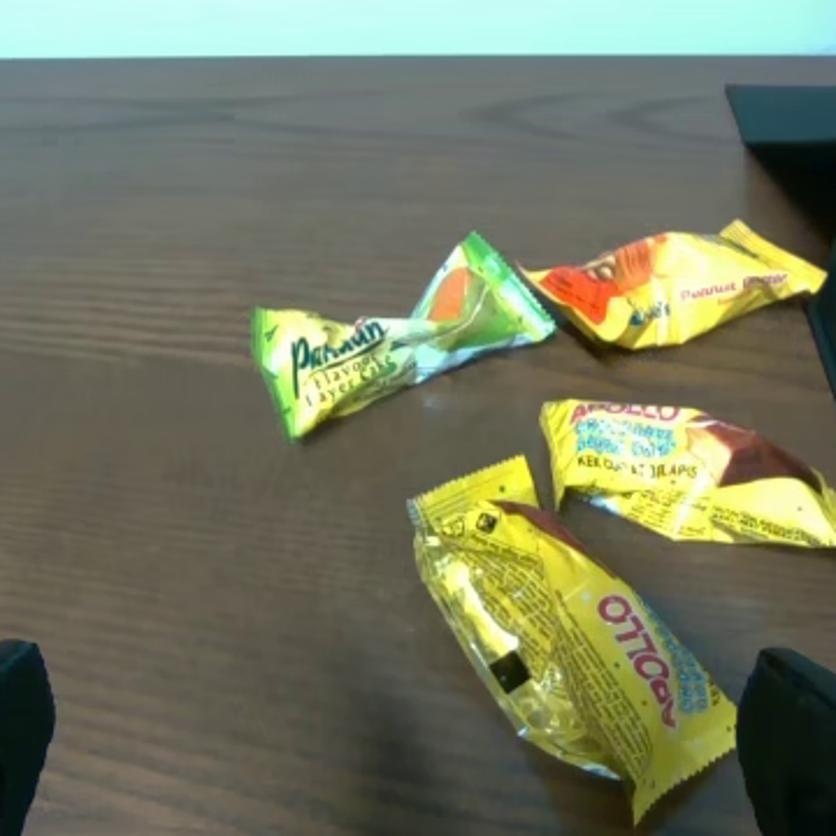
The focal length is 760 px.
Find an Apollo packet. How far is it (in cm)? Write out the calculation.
Position in the image: (669, 286)
Endpoints: (664, 233), (692, 336)
Apparent span = sqrt((692 - 664)^2 + (336 - 233)^2) = 107 px
Actual span: about 4.5 cm
Depth = focal length * actual span / apparent span = 760 * 4.5 / 107 = 32.0 cm
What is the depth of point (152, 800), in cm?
21.3
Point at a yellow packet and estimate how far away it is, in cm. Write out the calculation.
Position in the image: (607, 695)
Endpoints: (432, 492), (680, 781)
Apparent span = sqrt((680 - 432)^2 + (781 - 492)^2) = 381 px
Actual span: about 10.5 cm
Depth = focal length * actual span / apparent span = 760 * 10.5 / 381 = 20.9 cm
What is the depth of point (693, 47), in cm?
55.9
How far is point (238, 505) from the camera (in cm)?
28.4
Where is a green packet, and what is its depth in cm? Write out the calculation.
Position in the image: (333, 363)
Endpoints: (265, 378), (515, 278)
Apparent span = sqrt((515 - 265)^2 + (378 - 278)^2) = 269 px
Actual span: about 11.2 cm
Depth = focal length * actual span / apparent span = 760 * 11.2 / 269 = 31.6 cm
